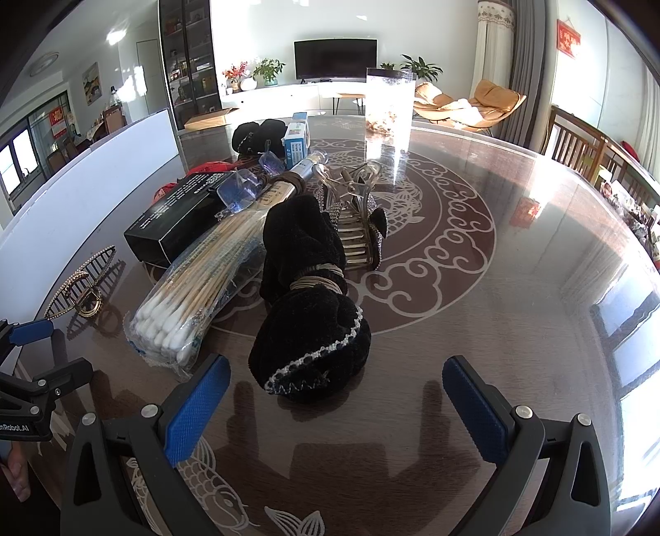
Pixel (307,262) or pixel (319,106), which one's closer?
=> Pixel (307,262).
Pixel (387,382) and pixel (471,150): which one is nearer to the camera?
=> Pixel (387,382).
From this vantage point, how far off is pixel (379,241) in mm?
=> 166 mm.
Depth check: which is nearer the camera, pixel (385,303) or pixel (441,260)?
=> Pixel (385,303).
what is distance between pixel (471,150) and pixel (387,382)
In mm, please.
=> 403 mm.
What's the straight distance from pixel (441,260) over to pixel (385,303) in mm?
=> 58 mm.
